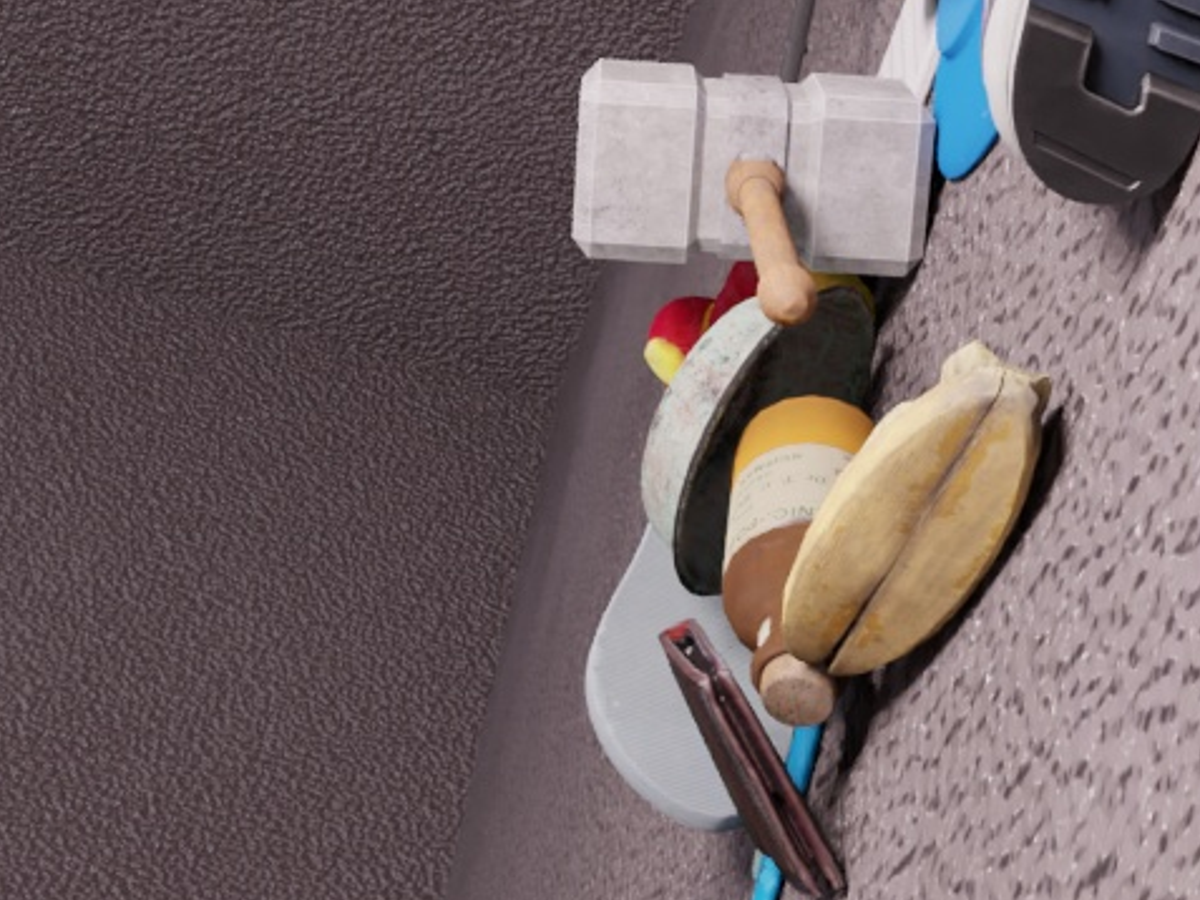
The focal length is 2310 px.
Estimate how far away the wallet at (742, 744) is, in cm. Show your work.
Edge pixels: (667, 628), (828, 899)
Actual size ≈ 12.7 cm
Size in the image = √((828 - 667)² + (899 - 628)²) = 315 px
Depth = focal length × actual size / size in the image = 2310 × 12.7 / 315 = 93.1 cm
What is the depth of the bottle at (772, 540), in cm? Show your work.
Edge pixels: (817, 396), (773, 722)
Actual size ≈ 13.5 cm
Size in the image = √((817 - 773)² + (722 - 396)²) = 329 px
Depth = focal length × actual size / size in the image = 2310 × 13.5 / 329 = 94.8 cm
